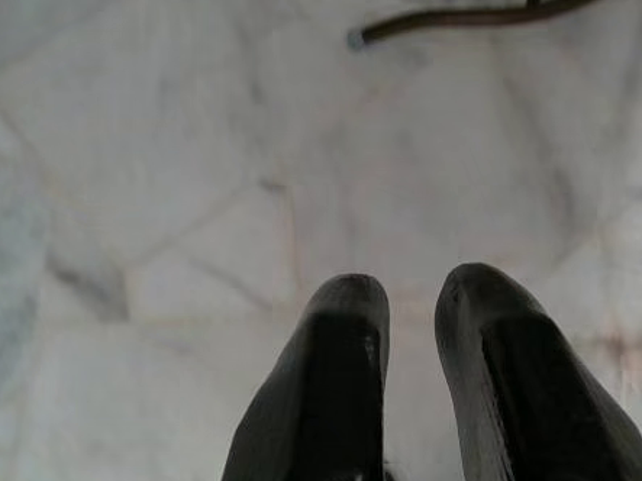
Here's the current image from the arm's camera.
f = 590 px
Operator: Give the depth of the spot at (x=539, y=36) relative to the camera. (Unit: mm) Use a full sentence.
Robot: The estimated depth of the spot at (x=539, y=36) from the camera is 812 millimetres.
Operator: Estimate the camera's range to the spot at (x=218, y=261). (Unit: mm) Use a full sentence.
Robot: The z-distance from the camera to the spot at (x=218, y=261) is 717 millimetres.
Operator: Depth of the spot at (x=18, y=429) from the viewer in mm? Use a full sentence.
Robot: The camera sees the spot at (x=18, y=429) at a depth of 671 millimetres.
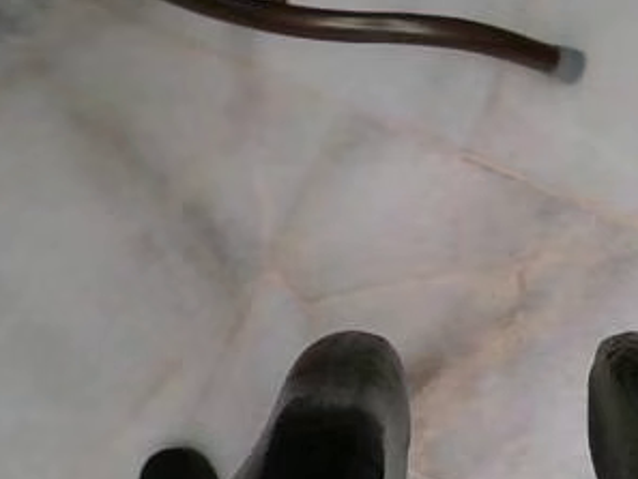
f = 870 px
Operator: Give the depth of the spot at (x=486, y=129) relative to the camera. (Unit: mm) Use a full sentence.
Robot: The estimated depth of the spot at (x=486, y=129) from the camera is 687 millimetres.
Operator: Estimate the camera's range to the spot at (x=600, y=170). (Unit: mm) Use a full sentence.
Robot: The z-distance from the camera to the spot at (x=600, y=170) is 654 millimetres.
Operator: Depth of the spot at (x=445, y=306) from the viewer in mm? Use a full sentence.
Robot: The camera sees the spot at (x=445, y=306) at a depth of 665 millimetres.
